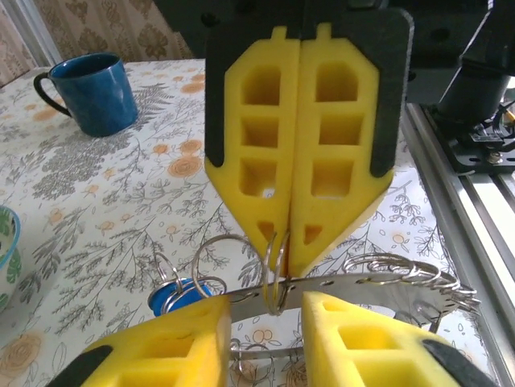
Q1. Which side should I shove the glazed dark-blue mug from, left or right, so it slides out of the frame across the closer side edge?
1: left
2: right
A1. 2

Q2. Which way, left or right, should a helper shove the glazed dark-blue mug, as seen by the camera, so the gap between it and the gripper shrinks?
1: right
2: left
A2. 1

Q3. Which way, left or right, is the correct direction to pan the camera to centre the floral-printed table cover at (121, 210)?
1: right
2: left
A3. 2

